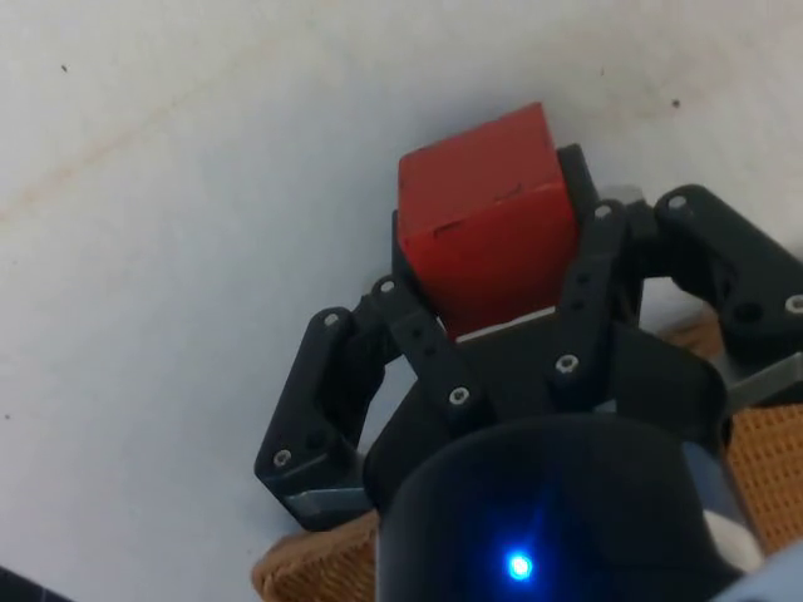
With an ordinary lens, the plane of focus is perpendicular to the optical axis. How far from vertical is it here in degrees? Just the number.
47
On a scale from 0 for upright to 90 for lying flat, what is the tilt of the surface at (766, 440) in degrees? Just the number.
86
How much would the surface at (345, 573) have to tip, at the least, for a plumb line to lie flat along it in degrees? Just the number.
22
